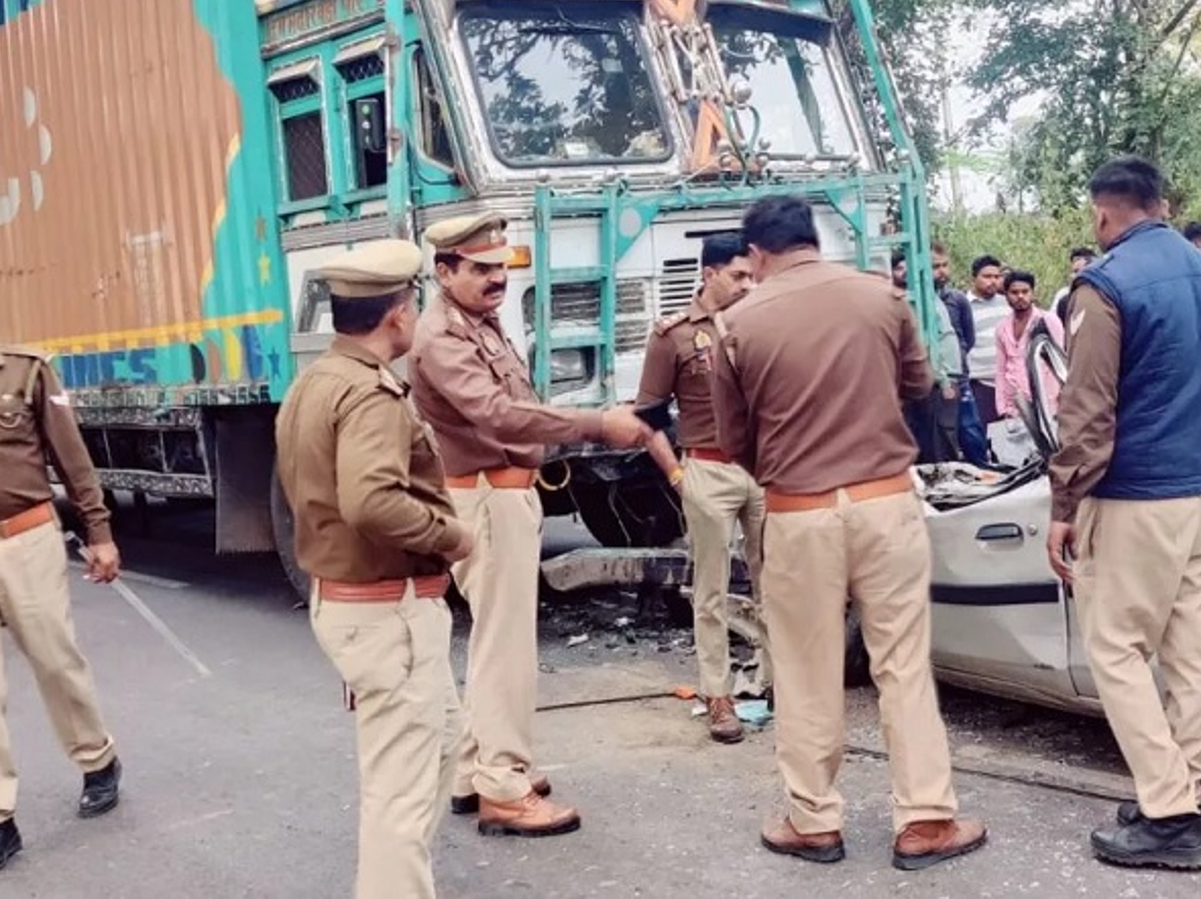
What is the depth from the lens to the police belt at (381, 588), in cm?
273.8
